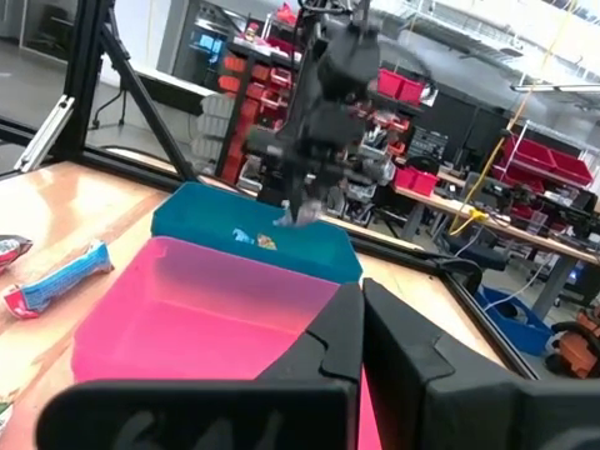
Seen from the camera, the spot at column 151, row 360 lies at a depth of 32cm.
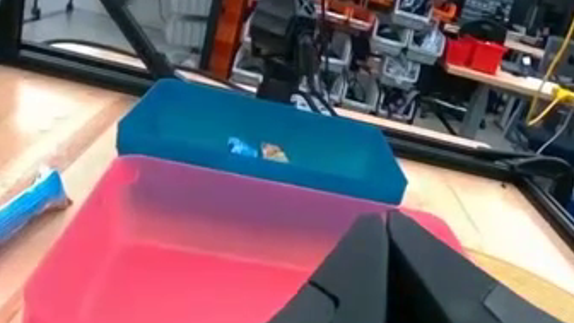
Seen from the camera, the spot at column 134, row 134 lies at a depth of 45cm.
